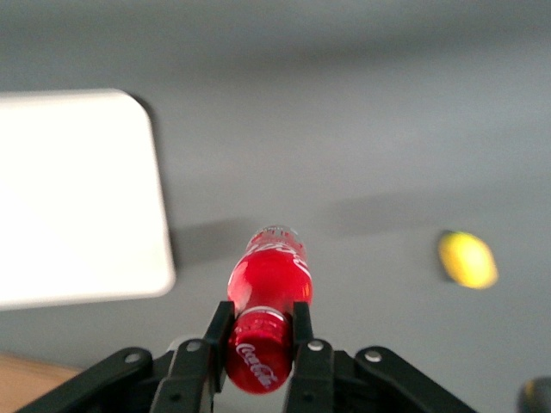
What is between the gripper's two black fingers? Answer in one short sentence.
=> A red Coca-Cola bottle is between the gripper's fingers.
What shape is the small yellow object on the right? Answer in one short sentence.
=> It is a rounded oval, like a lemon.
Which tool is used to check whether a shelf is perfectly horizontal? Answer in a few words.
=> A spirit level
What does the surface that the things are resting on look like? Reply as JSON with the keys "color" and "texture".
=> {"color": "grey", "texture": "smooth"}
Between the spot @ <256, 361> and the bottle @ <269, 275>, which is further from where the shot was taken?
=> the bottle
